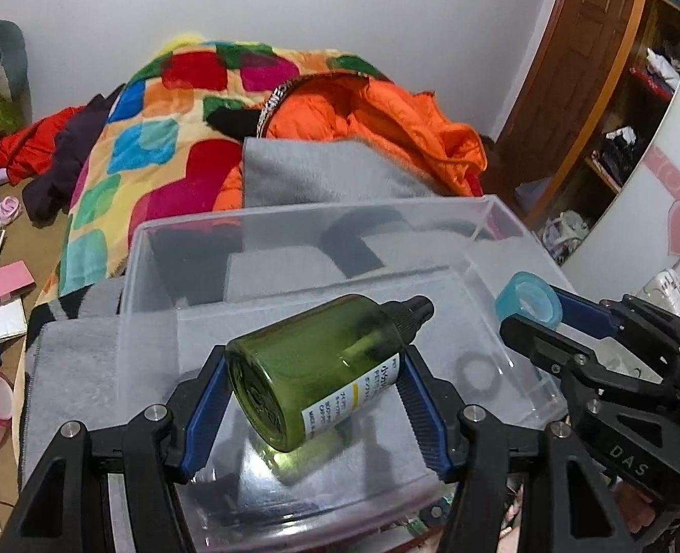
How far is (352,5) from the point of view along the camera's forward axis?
1133mm

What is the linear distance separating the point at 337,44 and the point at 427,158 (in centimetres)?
138.8

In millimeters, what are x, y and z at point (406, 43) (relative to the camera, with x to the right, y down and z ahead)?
(406, -1313, 1388)

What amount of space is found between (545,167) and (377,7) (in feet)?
4.783

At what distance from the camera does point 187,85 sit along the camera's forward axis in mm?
509

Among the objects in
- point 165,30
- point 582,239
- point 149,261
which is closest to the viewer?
point 149,261

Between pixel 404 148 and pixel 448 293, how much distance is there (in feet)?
0.848

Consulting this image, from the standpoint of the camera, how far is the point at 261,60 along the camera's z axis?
0.598 meters

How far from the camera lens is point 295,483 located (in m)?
0.139

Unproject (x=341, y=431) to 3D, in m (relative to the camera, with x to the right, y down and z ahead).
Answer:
(0.002, 0.088, 0.164)

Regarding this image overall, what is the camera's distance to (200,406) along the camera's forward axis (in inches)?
2.92

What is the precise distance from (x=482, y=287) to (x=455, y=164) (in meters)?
0.233

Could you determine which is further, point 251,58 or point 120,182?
point 251,58

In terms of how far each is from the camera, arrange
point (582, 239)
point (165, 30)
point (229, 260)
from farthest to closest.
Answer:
point (582, 239) > point (165, 30) > point (229, 260)

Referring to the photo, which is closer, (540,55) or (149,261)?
(149,261)

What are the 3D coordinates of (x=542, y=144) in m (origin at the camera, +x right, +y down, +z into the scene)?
(1.409, -0.886, 1.673)

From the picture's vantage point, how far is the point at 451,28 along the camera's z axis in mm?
1330

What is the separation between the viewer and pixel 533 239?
0.650 feet

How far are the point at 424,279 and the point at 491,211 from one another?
0.265ft

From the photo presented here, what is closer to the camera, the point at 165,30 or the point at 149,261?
the point at 149,261

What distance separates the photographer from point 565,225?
1.240 m

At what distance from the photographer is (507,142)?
1982 millimetres

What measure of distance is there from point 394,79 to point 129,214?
1763 mm
